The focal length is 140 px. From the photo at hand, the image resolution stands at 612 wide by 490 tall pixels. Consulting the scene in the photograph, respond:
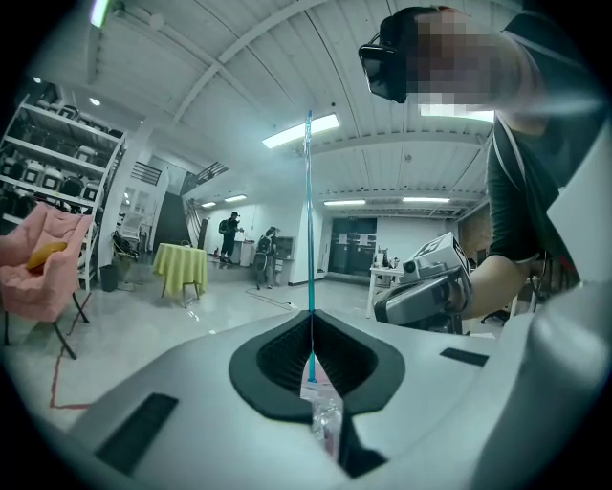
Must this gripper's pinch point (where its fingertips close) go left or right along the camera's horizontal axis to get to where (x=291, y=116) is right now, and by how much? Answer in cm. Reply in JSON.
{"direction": "left", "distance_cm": 25.1}

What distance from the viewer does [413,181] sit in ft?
9.51

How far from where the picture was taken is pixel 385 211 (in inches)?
188.21

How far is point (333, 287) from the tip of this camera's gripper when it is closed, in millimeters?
4117

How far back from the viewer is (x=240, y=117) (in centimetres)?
178.2

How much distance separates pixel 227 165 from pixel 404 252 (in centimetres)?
599.1

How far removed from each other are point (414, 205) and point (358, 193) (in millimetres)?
1898

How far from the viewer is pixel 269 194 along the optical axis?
178.47 inches

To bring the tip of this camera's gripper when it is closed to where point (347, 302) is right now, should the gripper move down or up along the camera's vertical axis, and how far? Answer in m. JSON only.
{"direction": "down", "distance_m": 1.151}

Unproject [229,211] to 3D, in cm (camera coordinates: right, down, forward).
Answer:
(-310.8, -125.1, 536.0)

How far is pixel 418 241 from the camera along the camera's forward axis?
442.2cm

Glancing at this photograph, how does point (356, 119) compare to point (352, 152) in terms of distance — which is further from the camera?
point (352, 152)

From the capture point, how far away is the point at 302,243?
403.3 centimetres

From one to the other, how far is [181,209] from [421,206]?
9.56 meters

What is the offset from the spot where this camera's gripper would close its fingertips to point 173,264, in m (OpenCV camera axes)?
(-1.475, 0.186, 1.136)

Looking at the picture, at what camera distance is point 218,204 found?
18.616ft

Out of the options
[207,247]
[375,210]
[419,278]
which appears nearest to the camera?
[419,278]

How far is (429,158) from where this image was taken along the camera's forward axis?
2027 mm

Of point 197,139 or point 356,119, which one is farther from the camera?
point 197,139

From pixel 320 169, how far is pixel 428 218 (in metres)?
4.40

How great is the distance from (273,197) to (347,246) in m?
3.18

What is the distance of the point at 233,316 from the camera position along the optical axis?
153.2 centimetres

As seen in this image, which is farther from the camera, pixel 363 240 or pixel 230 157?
pixel 363 240

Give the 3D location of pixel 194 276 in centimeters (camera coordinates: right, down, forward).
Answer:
(-134.3, 39.7, 145.0)

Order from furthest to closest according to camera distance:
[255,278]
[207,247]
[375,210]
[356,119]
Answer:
[207,247]
[375,210]
[255,278]
[356,119]

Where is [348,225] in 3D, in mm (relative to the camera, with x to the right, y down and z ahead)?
(1620, -687, 5490)

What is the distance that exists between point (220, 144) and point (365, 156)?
117.51 inches
